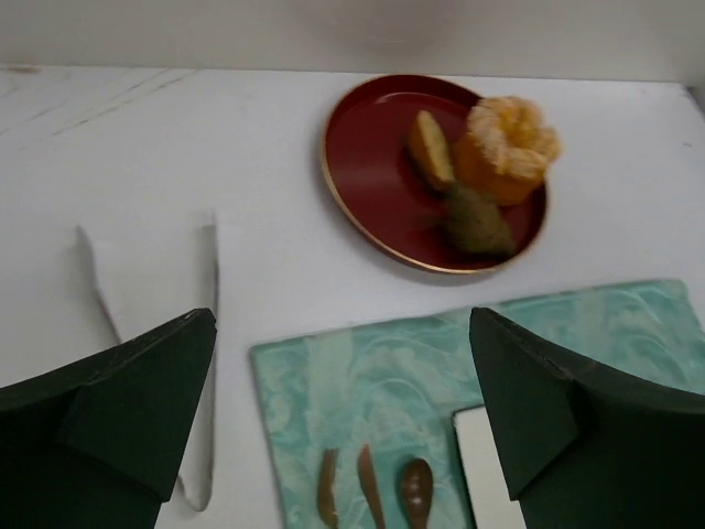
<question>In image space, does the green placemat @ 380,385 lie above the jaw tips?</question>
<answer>no</answer>
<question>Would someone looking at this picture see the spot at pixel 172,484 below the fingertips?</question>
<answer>yes</answer>
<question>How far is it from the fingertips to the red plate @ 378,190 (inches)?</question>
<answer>15.5 in</answer>
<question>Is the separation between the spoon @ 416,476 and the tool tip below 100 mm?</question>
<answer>no</answer>
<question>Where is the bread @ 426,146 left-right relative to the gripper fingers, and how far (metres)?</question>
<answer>0.093 m to the right</answer>
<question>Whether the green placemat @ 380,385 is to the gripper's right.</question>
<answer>yes</answer>
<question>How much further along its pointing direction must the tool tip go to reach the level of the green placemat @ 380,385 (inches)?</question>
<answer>3.8 in</answer>
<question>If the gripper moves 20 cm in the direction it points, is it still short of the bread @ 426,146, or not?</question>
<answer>yes</answer>
